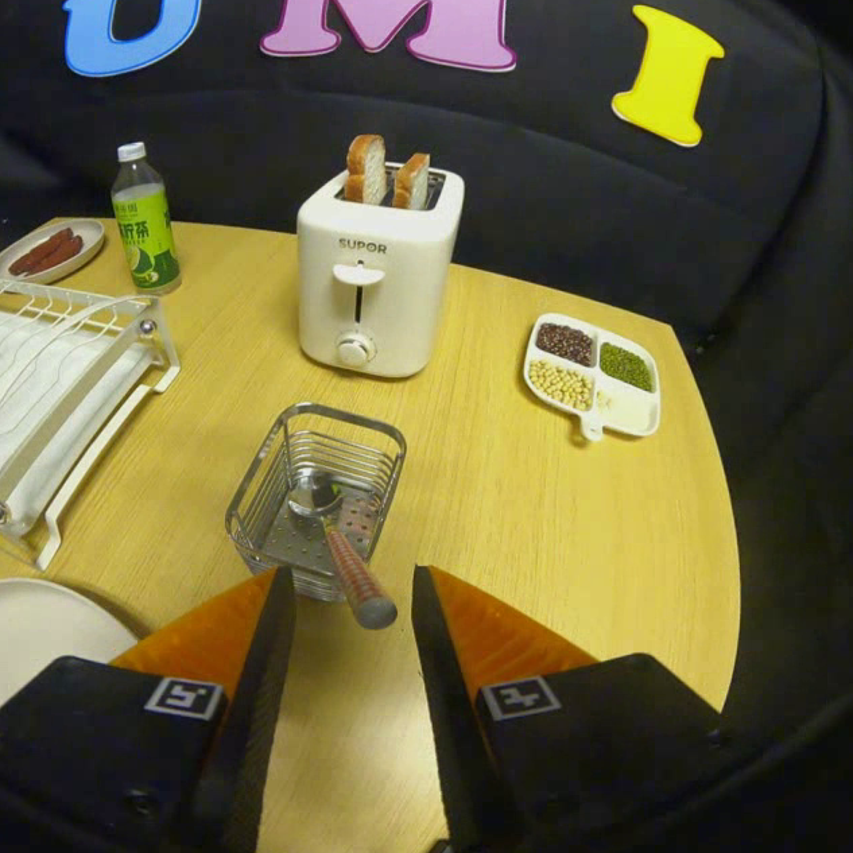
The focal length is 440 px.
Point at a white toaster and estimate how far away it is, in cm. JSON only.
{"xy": [373, 248], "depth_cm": 29.4}
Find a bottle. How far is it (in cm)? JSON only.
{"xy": [140, 194], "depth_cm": 36.8}
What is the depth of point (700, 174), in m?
0.427
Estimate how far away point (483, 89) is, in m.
0.417
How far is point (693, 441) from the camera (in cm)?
34.8
